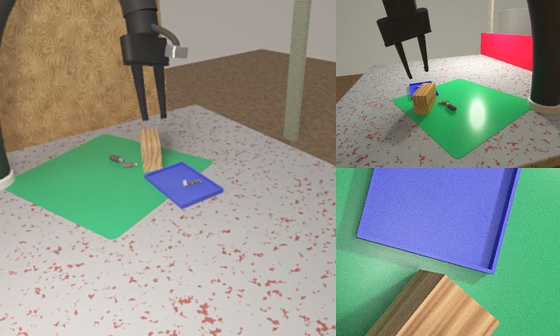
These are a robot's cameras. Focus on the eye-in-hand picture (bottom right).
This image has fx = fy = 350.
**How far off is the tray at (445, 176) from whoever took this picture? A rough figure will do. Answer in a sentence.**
Looking through the camera, the tray at (445, 176) is about 25 centimetres away.

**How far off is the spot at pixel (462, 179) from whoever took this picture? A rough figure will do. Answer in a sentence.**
Looking through the camera, the spot at pixel (462, 179) is about 25 centimetres away.

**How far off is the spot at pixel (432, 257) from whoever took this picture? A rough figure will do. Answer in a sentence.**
Looking through the camera, the spot at pixel (432, 257) is about 24 centimetres away.

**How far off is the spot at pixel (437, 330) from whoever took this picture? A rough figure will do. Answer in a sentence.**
Looking through the camera, the spot at pixel (437, 330) is about 18 centimetres away.

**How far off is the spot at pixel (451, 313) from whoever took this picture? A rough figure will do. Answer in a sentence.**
Looking through the camera, the spot at pixel (451, 313) is about 19 centimetres away.

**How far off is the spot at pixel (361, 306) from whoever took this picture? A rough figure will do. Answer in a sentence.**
Looking through the camera, the spot at pixel (361, 306) is about 23 centimetres away.

